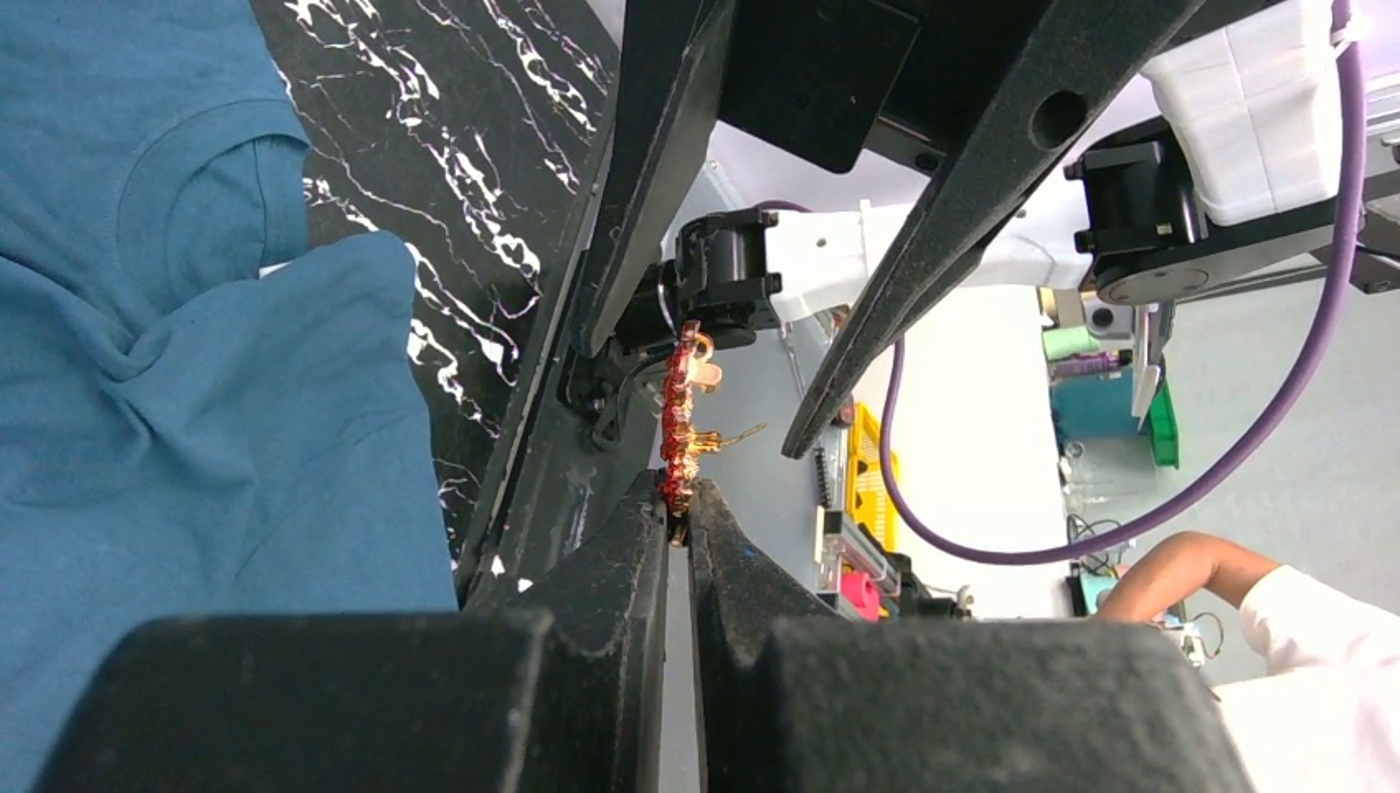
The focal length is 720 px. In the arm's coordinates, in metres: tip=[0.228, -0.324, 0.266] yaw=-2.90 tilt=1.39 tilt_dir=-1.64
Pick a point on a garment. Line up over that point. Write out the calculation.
Garment: at (220, 488)
Going straight down, the gripper lands at: (136, 554)
Gap right in the picture ≈ 0.017 m
Gap up in the picture ≈ 0.026 m
Picture right, in the arm's axes = (cos(yaw), sin(yaw)) = (cos(-2.90), sin(-2.90)) = (-0.971, -0.239)
Picture up, in the arm's axes = (-sin(yaw), cos(yaw)) = (0.239, -0.971)
Move = gap right · picture right + gap up · picture up = 0.017 · (-0.971, -0.239) + 0.026 · (0.239, -0.971) = (-0.010, -0.029) m
Goal = tip + move = (0.228, -0.324) + (-0.010, -0.029) = (0.218, -0.353) m
Distance to move = √((-0.010)² + (-0.029)²) = 0.031 m
Lined up before moving (within 0.02 m)? 0.031 ≥ 0.02, so no
